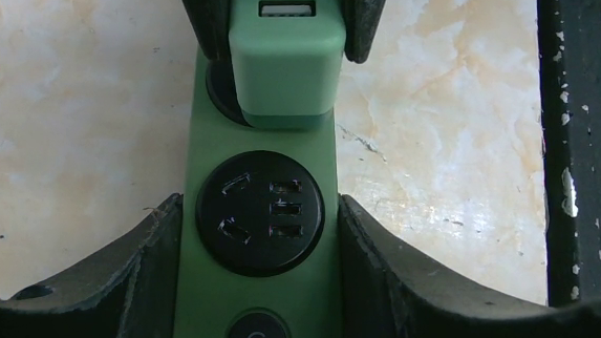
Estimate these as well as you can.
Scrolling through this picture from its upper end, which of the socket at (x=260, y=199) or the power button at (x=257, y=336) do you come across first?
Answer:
the socket
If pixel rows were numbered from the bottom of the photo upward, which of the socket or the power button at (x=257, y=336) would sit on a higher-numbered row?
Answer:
the socket
